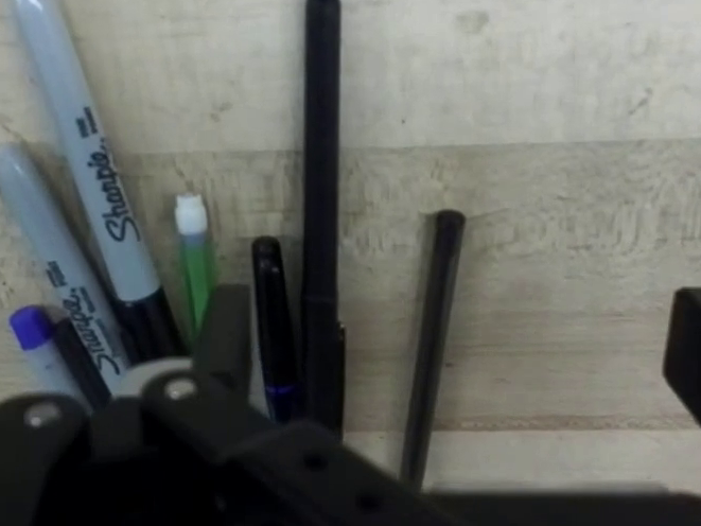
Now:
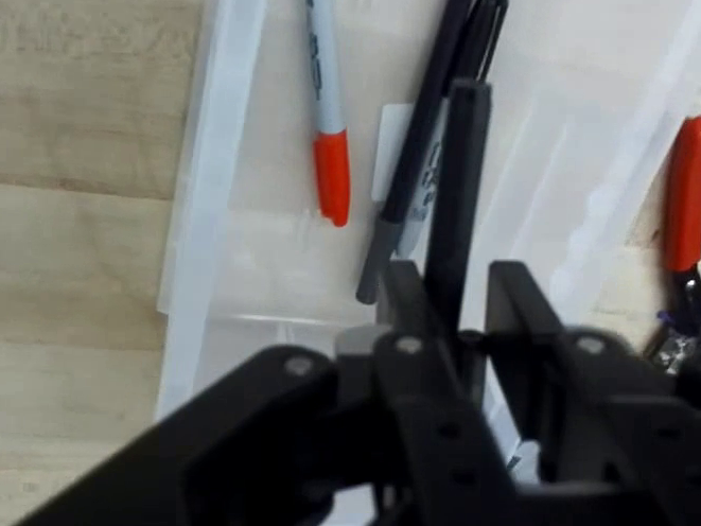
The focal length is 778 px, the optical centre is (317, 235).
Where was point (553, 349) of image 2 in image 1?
on the gripper
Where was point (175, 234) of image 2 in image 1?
out of view
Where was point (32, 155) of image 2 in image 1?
[656, 387]
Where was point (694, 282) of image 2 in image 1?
out of view
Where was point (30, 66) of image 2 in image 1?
[670, 264]
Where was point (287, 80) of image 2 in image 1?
out of view
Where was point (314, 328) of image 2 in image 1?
out of view
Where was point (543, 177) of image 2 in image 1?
out of view
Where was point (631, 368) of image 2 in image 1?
on the gripper
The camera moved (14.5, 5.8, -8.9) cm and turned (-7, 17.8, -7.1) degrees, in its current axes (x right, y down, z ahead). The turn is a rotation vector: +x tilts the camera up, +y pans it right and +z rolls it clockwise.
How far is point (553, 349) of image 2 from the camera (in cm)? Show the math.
Match in image 1: it moves with the camera, so can't triangulate
Depth ≈ 13.4 cm
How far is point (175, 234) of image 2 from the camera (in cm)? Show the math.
Match in image 1: out of view, so can't triangulate
Depth ≈ 37.4 cm
